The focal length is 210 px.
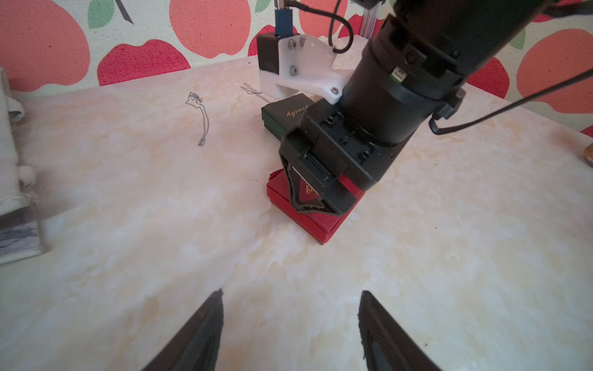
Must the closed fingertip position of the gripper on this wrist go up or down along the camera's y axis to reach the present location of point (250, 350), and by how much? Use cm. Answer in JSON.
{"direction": "down", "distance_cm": 7.7}

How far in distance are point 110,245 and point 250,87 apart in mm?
342

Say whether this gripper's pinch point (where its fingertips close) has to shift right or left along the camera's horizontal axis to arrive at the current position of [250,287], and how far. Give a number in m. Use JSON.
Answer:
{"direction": "left", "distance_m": 0.040}

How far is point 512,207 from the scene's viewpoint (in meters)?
0.274

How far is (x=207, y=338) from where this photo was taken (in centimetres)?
7.7

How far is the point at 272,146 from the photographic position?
32.2cm

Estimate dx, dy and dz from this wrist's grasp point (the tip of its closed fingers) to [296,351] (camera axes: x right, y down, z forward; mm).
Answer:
(3, 79, 73)

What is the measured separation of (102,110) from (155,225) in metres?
0.263

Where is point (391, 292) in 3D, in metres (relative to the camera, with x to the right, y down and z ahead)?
(0.095, 0.100, 0.199)

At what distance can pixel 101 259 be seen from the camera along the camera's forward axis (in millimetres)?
204

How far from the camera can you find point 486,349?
0.175 meters

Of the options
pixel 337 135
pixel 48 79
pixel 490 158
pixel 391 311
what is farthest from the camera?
pixel 48 79

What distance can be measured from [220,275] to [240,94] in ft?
1.073

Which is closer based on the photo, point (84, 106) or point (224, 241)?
point (224, 241)

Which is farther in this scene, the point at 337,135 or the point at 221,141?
the point at 221,141

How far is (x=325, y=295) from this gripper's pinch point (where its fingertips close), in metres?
0.115

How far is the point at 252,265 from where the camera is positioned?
0.683 feet

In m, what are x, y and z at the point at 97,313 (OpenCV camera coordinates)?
(-0.166, 0.106, 0.176)

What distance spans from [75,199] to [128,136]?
0.365 feet

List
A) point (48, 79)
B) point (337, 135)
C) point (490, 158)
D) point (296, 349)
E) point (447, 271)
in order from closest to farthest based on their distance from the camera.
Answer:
point (337, 135)
point (296, 349)
point (447, 271)
point (490, 158)
point (48, 79)

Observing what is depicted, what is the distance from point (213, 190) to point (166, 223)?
0.061 m

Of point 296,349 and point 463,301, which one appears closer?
point 296,349

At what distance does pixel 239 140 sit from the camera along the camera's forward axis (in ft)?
1.067

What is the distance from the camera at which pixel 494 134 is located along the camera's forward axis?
37.9cm

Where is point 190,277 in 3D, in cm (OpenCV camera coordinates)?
(-9.8, 8.7, 19.8)

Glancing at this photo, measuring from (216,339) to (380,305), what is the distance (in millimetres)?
68

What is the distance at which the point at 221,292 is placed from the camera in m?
0.192
